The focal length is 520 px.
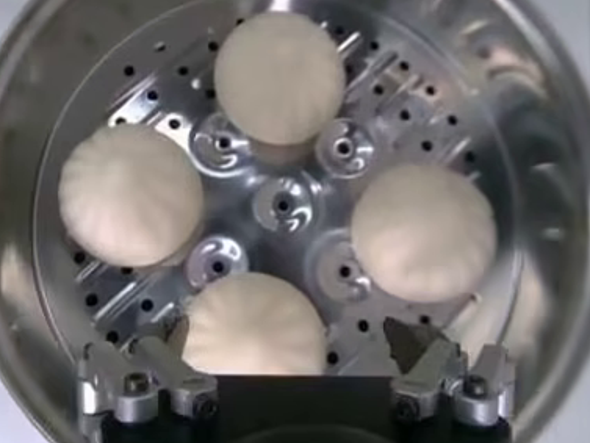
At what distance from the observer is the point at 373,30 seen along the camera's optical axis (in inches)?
12.76

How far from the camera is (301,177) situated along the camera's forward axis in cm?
30.5

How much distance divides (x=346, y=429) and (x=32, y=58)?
21.9cm

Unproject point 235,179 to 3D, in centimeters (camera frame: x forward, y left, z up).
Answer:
(30.1, 3.5, 2.5)

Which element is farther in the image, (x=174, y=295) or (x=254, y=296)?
(x=174, y=295)

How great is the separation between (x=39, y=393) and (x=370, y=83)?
9.57 inches

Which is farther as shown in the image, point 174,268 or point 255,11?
point 255,11

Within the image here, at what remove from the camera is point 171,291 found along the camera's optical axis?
0.28 m

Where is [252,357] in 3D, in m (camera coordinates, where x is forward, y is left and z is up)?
(0.260, 0.022, -0.068)

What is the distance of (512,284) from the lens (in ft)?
0.98

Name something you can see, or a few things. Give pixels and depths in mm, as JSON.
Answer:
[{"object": "steamer", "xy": [540, 119], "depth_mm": 269}]

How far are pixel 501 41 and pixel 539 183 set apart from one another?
7.8 centimetres

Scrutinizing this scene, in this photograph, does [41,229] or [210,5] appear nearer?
[41,229]

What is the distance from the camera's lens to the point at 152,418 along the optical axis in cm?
14.4

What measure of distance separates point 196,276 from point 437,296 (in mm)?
129

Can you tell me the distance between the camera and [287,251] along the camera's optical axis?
0.969 ft

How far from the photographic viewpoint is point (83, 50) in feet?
0.93

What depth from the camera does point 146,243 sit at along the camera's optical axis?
0.26 m
